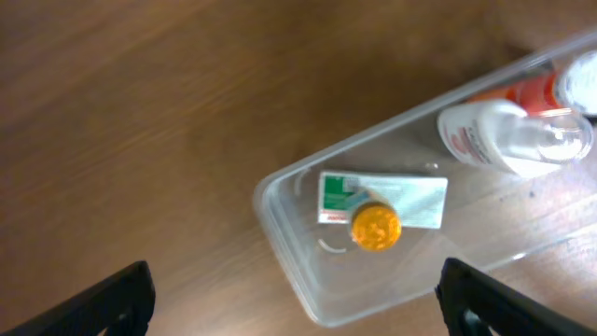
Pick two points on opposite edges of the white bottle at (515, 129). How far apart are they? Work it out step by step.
True size ~ 4.6 cm
Endpoints: (508, 171), (519, 106)
Size in the image = sqrt((519 - 508)**2 + (171 - 106)**2) = 66 px
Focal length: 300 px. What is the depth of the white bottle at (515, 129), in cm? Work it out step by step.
Distance from the camera = focal length * true size / size in the image = 300 * 4.6 / 66 = 20.9 cm
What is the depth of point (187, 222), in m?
0.344
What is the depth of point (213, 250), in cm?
34.6
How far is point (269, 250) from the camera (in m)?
0.342
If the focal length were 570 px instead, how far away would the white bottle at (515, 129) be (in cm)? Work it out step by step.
Distance from the camera = focal length * true size / size in the image = 570 * 4.6 / 66 = 39.7 cm
